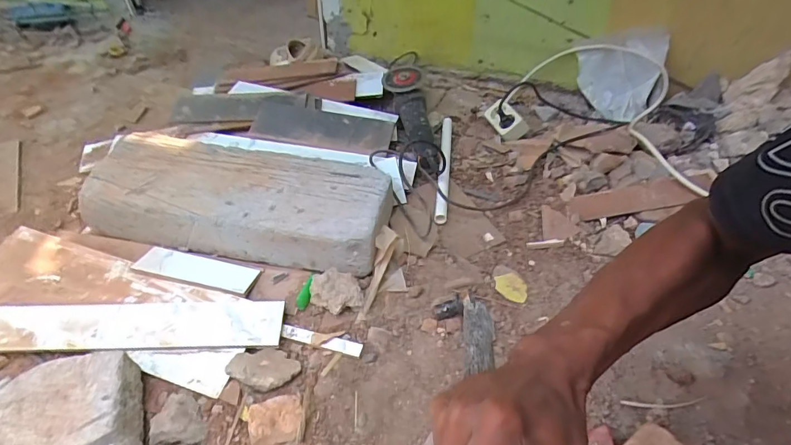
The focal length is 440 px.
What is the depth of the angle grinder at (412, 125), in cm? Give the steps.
Endpoints: (406, 65), (429, 173)
Actual size ≈ 24.1 cm
Apparent size = √((429 - 406)² + (173 - 65)²) = 110 px
Depth = focal length × actual size / apparent size = 440 × 24.1 / 110 = 96.4 cm
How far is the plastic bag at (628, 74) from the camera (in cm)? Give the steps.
Endpoints: (575, 54), (667, 54)
Actual size ≈ 19.9 cm
Apparent size = 667 - 575 = 92 px
Depth = focal length × actual size / apparent size = 440 × 19.9 / 92 = 95.2 cm
